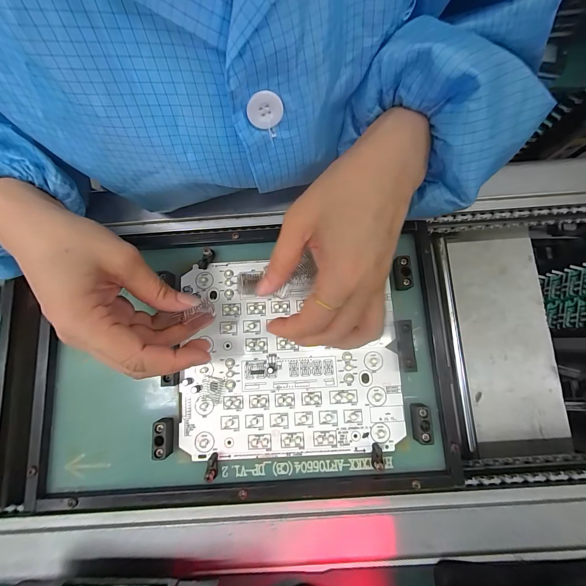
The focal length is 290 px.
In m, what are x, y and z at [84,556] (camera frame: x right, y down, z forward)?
(-0.169, 0.214, 0.239)

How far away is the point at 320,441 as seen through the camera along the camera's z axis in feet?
0.838

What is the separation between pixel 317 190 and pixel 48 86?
14.6 cm

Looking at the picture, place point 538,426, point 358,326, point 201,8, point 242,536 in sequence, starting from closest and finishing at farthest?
point 201,8, point 358,326, point 242,536, point 538,426

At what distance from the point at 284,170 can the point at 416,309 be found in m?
0.171

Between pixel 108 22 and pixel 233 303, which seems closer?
pixel 108 22

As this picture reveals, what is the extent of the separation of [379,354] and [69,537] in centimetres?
29.8

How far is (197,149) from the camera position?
0.177 meters

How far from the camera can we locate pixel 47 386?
261mm

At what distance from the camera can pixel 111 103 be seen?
0.152 m

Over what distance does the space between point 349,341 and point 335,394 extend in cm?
7.4

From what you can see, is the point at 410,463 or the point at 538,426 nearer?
the point at 410,463

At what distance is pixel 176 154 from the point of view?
0.580ft

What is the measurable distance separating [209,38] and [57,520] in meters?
0.361

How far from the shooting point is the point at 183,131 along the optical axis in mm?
169

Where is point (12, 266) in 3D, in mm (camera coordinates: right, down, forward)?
(-222, -21, 233)

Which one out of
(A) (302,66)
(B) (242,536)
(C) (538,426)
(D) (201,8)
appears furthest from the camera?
(C) (538,426)

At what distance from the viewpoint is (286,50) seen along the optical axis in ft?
0.461

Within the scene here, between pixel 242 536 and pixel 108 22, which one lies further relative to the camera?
pixel 242 536

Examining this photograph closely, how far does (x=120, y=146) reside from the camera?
6.70 inches

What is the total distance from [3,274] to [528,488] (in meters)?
0.467

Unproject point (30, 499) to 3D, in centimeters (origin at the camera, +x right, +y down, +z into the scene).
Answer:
(-21.8, 17.1, 24.4)

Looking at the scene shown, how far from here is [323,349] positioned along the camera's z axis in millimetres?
269
